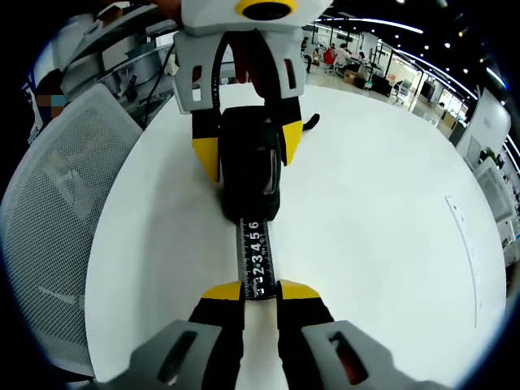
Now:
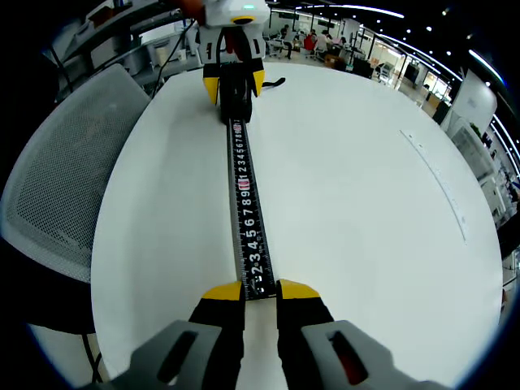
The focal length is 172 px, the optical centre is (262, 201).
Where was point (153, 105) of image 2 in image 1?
[141, 145]
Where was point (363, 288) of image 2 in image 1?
out of view
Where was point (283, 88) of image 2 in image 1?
[318, 133]
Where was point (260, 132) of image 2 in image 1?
[286, 245]
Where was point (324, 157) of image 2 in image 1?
[370, 292]
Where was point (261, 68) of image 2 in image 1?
[298, 117]
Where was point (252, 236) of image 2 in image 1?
moved
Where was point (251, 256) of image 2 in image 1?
moved
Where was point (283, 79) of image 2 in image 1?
[317, 116]
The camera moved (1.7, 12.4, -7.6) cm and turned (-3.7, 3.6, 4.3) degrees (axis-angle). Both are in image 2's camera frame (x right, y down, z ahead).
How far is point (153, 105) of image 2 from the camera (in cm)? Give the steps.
Same point in image 1: (141, 145)
Lens distortion: too large to triangulate
Depth ~ 28.8 cm
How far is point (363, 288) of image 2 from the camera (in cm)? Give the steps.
Same point in image 1: out of view, so can't triangulate
Depth ~ 12.2 cm
